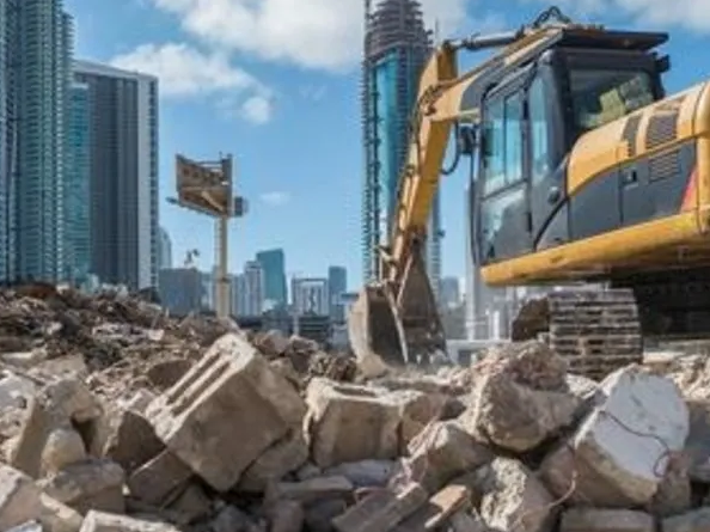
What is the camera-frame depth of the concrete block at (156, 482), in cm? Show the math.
Edge pixels: (129, 502), (182, 461)
True span across the view ≈ 21.9 cm
Apparent span = √((182 − 129)² + (502 − 461)²) = 67 px
Focal length ≈ 1250 px
Distance from the camera = focal length × true span ÷ apparent span = 1250 × 21.9 ÷ 67 = 408.6 cm
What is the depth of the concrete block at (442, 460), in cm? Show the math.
Edge pixels: (406, 476), (475, 438)
True span across the view ≈ 25.7 cm
Apparent span = √((475 − 406)² + (476 − 438)²) = 79 px
Distance from the camera = focal length × true span ÷ apparent span = 1250 × 25.7 ÷ 79 = 406.6 cm
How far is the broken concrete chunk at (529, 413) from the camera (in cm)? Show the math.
Edge pixels: (464, 413), (577, 413)
True span across the view ≈ 36.8 cm
Apparent span = 577 − 464 = 113 px
Distance from the camera = focal length × true span ÷ apparent span = 1250 × 36.8 ÷ 113 = 407.1 cm
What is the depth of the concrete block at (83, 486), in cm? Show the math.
Edge pixels: (42, 484), (125, 486)
True span across the view ≈ 26.1 cm
Apparent span = √((125 − 42)² + (486 − 484)²) = 83 px
Distance from the camera = focal length × true span ÷ apparent span = 1250 × 26.1 ÷ 83 = 393.1 cm
